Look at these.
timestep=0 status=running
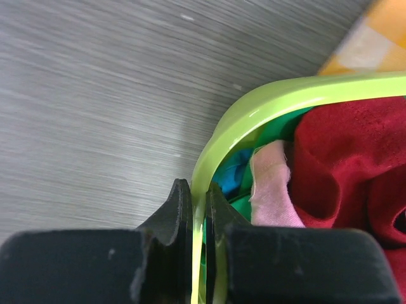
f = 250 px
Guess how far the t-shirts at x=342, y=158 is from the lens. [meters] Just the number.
0.165

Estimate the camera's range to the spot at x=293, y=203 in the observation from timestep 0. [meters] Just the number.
0.162

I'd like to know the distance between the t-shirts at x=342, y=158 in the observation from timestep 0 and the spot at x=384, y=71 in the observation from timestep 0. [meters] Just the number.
0.074

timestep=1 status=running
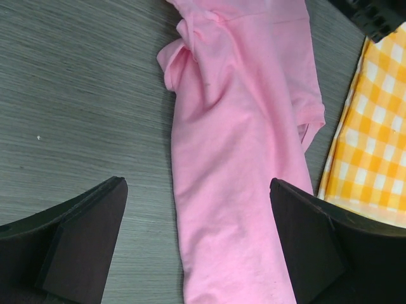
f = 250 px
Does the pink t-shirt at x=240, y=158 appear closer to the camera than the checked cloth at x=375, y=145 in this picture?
Yes.

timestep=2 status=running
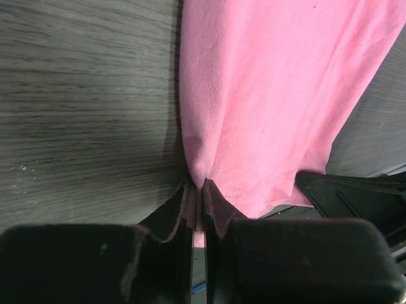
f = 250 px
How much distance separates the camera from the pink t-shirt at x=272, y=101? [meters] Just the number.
0.151

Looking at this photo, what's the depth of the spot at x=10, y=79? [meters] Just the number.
0.077

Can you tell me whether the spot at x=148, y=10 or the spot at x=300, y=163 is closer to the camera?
spot at x=148, y=10

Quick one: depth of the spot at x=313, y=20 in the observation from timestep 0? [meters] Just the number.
0.155

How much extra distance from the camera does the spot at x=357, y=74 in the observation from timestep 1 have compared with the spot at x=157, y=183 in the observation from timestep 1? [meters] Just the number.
0.093

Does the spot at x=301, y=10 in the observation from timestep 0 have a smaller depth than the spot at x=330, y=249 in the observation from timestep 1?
No.

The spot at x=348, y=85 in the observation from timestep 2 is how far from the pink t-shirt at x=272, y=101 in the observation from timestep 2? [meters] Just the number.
0.087

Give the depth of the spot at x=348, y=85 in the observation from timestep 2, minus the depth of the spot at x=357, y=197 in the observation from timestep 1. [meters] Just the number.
-0.195

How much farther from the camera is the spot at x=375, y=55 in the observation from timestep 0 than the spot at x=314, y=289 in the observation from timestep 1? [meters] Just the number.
0.078

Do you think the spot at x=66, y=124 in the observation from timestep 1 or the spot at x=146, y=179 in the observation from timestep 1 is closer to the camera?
spot at x=66, y=124 in the observation from timestep 1

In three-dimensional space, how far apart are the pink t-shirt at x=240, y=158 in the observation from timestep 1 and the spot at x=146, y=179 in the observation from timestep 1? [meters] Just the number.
0.098

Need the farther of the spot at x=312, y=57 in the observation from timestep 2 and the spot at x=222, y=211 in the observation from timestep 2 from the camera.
spot at x=312, y=57 in the observation from timestep 2

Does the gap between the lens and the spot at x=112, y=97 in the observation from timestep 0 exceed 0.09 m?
Yes.

